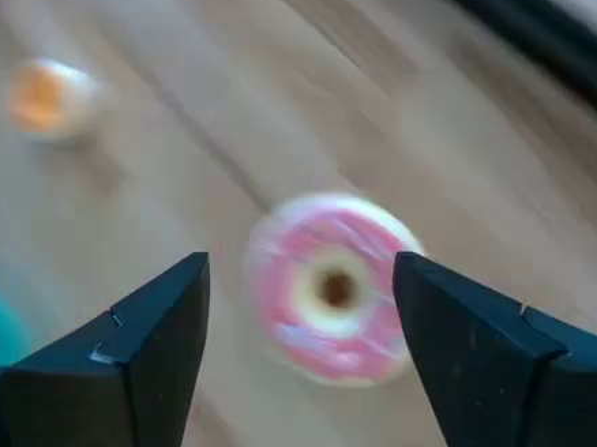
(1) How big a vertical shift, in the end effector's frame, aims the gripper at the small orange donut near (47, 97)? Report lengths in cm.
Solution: 1.7 cm up
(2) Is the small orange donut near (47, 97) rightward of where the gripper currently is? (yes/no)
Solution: no
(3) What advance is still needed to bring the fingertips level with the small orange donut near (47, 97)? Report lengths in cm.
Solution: about 19.6 cm
